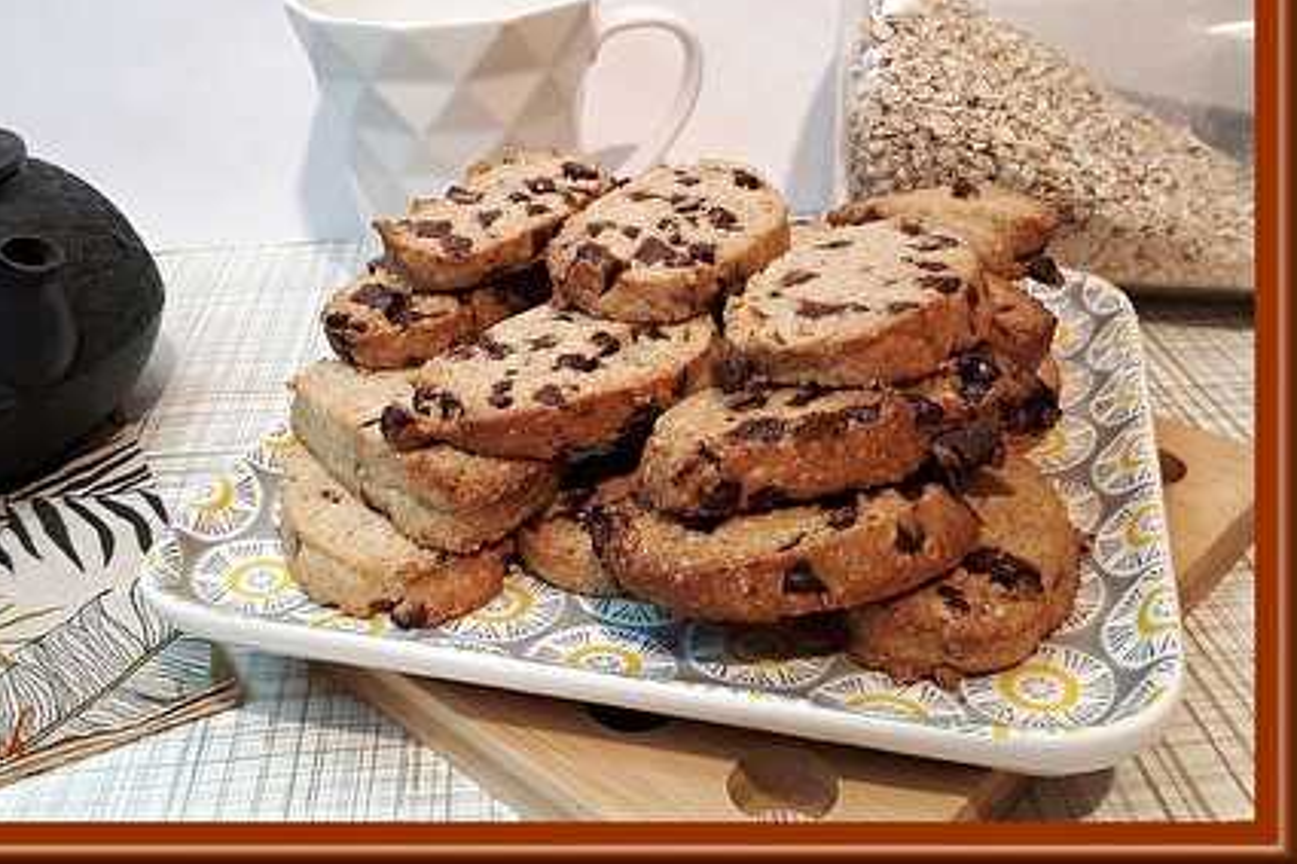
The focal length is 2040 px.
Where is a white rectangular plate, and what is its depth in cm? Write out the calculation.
Pixel: (737, 667)
Opposite edges: (178, 621), (1167, 593)
Size in the image = sqrt((1167 - 178)**2 + (621 - 593)**2) = 989 px
Physical size ~ 21.9 cm
Distance = focal length * physical size / size in the image = 2040 * 21.9 / 989 = 45.2 cm
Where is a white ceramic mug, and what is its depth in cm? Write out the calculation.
Pixel: (465, 62)
Opposite edges: (315, 71), (700, 47)
Size in the image = sqrt((700 - 315)**2 + (71 - 47)**2) = 386 px
Physical size ~ 11.9 cm
Distance = focal length * physical size / size in the image = 2040 * 11.9 / 386 = 62.9 cm
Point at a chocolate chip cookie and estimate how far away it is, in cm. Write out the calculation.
Pixel: (837, 435)
Opposite edges: (642, 471), (1057, 398)
Size in the image = sqrt((1057 - 642)**2 + (471 - 398)**2) = 421 px
Physical size ~ 9.1 cm
Distance = focal length * physical size / size in the image = 2040 * 9.1 / 421 = 44.1 cm
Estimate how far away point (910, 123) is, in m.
0.614
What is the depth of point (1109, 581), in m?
0.459
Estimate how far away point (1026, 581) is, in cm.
44.1
